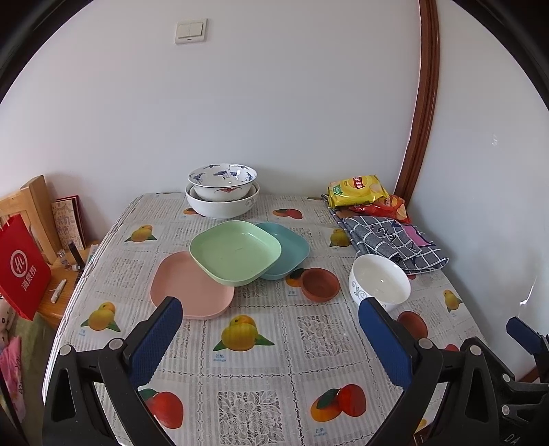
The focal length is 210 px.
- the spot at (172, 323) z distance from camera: 9.2 cm
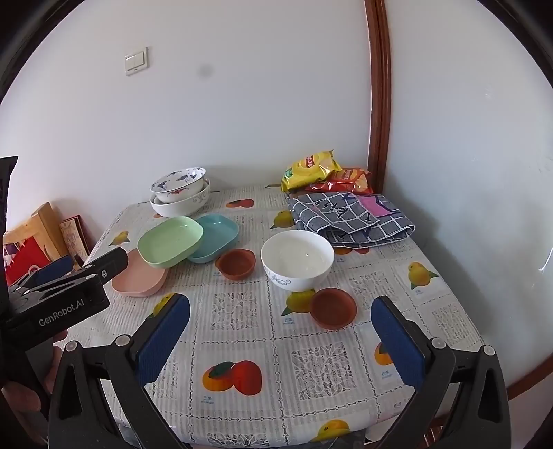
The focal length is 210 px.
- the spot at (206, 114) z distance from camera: 57.7 cm
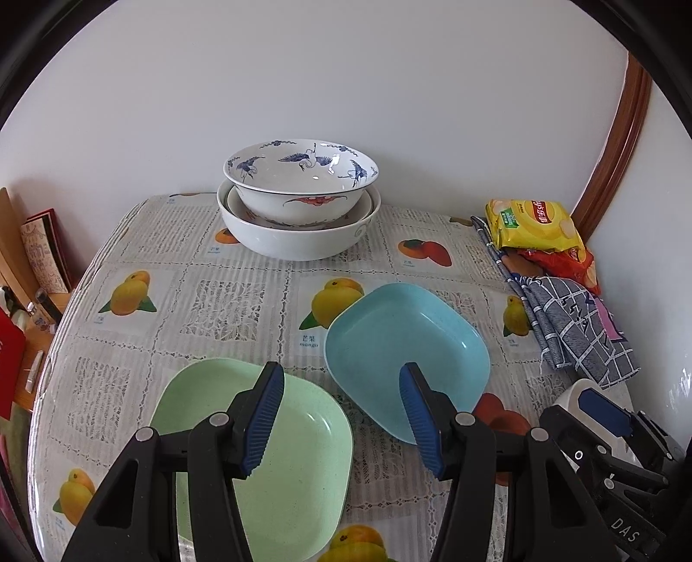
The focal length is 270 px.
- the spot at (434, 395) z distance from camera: 8.8 cm
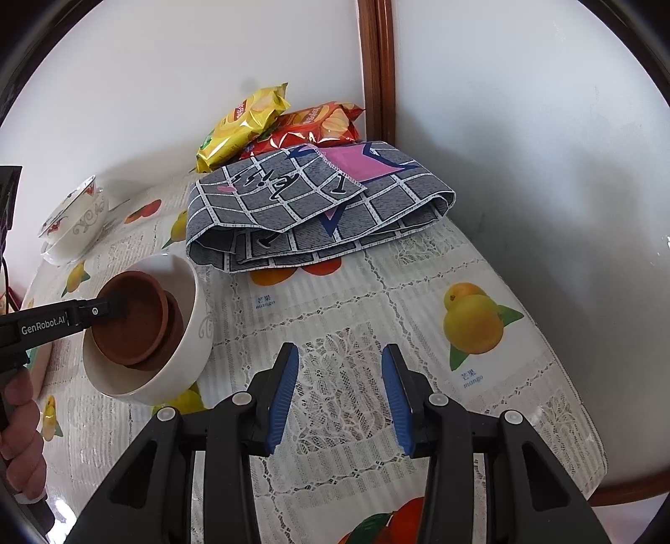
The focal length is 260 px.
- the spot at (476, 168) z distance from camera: 33.3 cm
